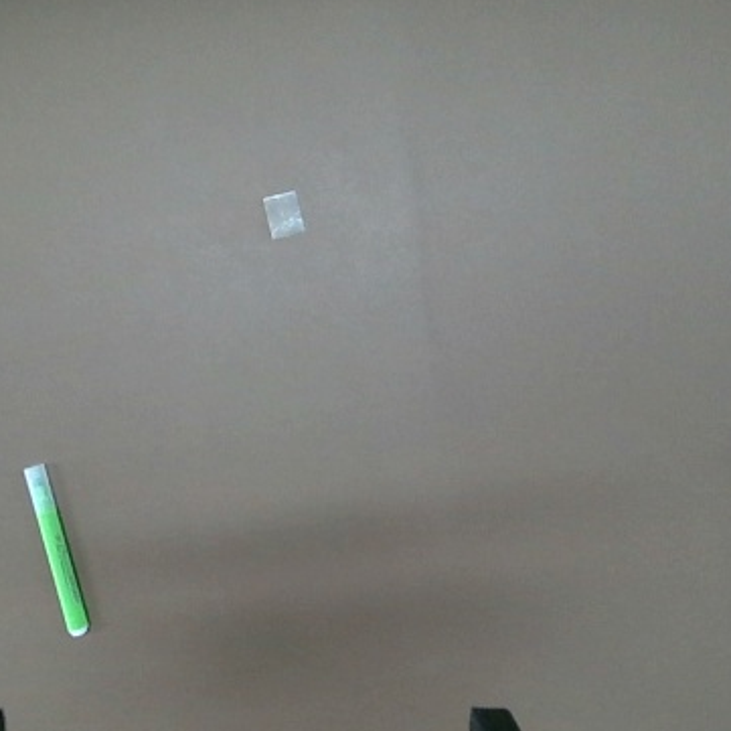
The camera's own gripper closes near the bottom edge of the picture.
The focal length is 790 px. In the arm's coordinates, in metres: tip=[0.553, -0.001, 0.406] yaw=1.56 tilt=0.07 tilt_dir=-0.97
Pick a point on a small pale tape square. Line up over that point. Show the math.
Small pale tape square: pixel (286, 219)
Where the gripper would land: (309, 442)
Error right in the picture ~ -0.015 m
Error up in the picture ~ 0.159 m
Picture right, in the arm's axes = (cos(yaw), sin(yaw)) = (cos(1.56), sin(1.56)) = (0.011, 1.000)
Picture up, in the arm's axes = (-sin(yaw), cos(yaw)) = (-1.000, 0.011)
Move = error right * picture right + error up * picture up = -0.015 * (0.011, 1.000) + 0.159 * (-1.000, 0.011) = (-0.159, -0.013) m
New position = tip + move = (0.553, -0.001) + (-0.159, -0.013) = (0.394, -0.014) m
Length of the move = sqrt((-0.159)**2 + (-0.013)**2) = 0.160 m
Lined up before the move (within 0.02 m)? 0.160 >= 0.02, so no
